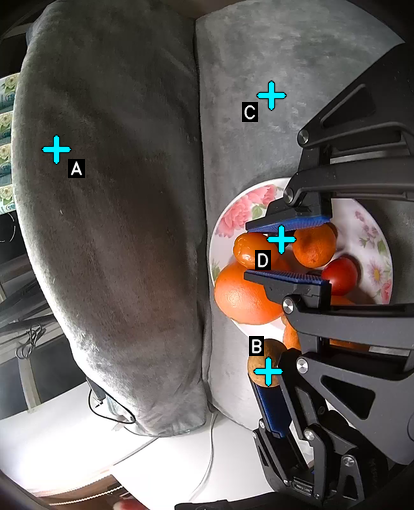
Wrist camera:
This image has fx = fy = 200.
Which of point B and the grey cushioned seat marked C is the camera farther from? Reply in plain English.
Depth comparison of point B and the grey cushioned seat marked C: the farther is the grey cushioned seat marked C.
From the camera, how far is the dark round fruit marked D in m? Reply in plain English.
From the viewpoint of this photo, the dark round fruit marked D is 0.150 m away.
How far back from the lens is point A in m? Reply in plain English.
The depth of point A is 0.101 m.
